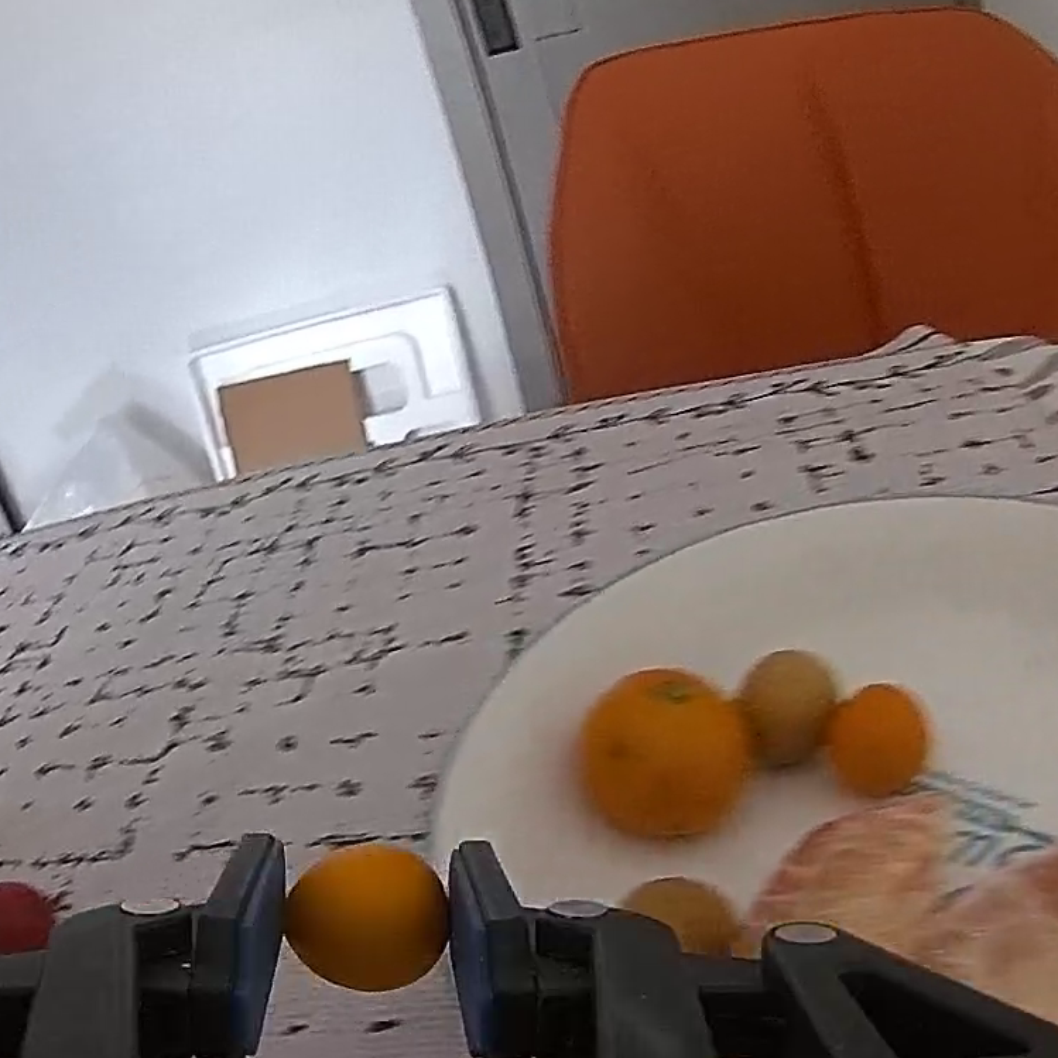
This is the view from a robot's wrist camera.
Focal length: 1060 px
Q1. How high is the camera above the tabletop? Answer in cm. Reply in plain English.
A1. It's 17.9 centimeters up.

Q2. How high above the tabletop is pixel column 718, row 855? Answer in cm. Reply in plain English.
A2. It's 0.0 centimeters up.

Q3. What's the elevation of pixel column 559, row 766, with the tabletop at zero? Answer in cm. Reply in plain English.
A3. Its height is 2.1 centimeters.

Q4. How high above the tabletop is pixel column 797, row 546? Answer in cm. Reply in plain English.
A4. Its height is 3.1 centimeters.

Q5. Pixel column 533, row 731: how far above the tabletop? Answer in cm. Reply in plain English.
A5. It's 2.9 centimeters up.

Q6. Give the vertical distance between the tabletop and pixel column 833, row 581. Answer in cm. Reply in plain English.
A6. It's 2.4 centimeters up.

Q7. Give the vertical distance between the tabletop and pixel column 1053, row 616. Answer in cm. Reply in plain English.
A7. Its height is 1.8 centimeters.

